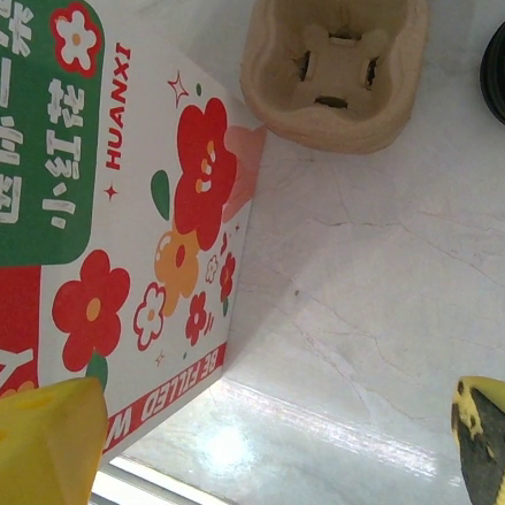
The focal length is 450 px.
Operator: Where, right or left, would the white paper bag seen at (81, 183) be in a top-bottom flipped copy of the picture?
Robot: left
Operator: If the goal is to get the white paper bag seen at (81, 183) nearer the photo's vertical midline, should I tap its left or right side?
Robot: left
